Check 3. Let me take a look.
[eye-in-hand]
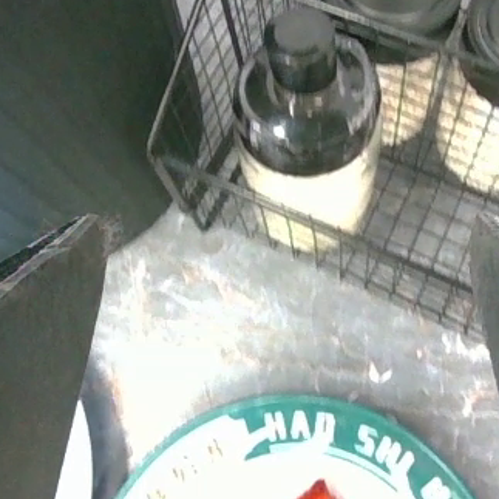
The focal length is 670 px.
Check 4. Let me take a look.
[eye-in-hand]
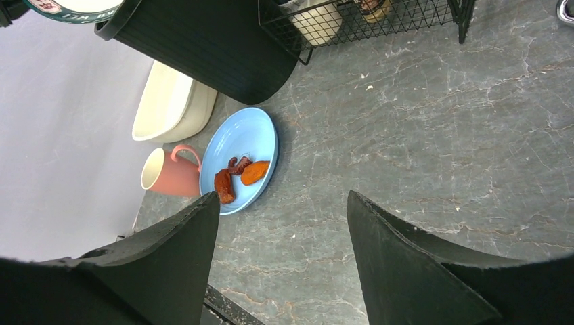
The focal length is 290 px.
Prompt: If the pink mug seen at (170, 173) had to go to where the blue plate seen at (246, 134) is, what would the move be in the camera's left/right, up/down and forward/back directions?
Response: right 5.4 inches, up 2.8 inches, forward 0.7 inches

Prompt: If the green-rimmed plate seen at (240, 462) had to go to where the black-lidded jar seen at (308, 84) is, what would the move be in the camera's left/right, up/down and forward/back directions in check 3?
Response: right 1.3 inches, up 7.0 inches, back 3.6 inches

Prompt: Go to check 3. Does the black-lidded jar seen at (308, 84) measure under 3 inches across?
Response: yes

